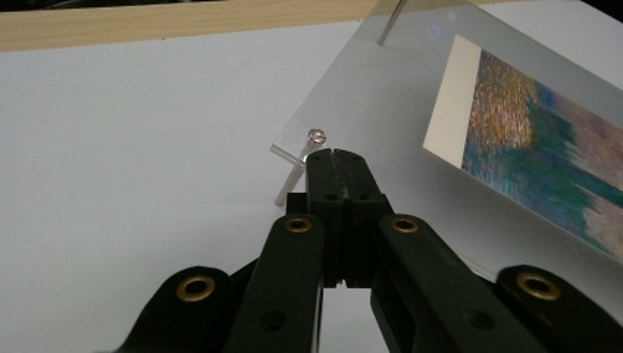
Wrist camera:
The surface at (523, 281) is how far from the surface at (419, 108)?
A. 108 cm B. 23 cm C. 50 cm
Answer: B
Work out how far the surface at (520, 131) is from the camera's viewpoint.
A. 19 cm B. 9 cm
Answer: A
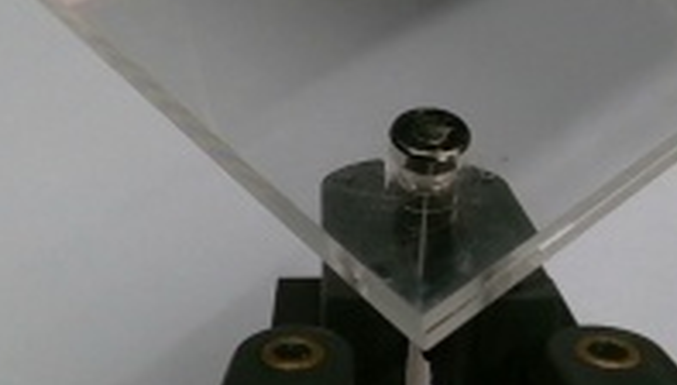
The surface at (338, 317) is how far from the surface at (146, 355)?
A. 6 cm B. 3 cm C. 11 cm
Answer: A
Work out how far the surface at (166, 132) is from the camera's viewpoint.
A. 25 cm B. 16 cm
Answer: B
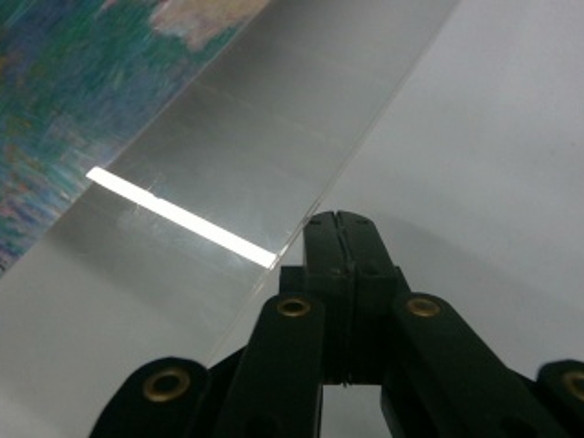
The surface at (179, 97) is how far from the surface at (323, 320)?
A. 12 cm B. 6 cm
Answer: A
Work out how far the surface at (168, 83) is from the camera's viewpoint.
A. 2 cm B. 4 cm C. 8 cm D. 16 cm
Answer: D
